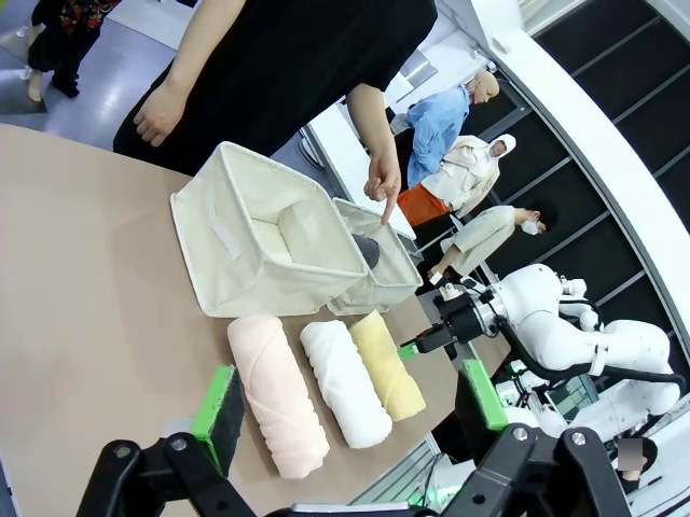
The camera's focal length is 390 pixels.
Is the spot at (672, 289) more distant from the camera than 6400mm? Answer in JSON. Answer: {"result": false}
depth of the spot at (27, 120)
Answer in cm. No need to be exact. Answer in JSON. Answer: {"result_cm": 109}
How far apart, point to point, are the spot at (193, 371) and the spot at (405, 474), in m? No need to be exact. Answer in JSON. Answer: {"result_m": 0.72}
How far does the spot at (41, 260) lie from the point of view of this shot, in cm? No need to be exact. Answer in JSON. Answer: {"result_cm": 33}
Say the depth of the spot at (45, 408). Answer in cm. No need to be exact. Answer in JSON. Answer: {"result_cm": 26}
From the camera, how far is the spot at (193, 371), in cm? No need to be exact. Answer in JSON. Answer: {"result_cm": 44}
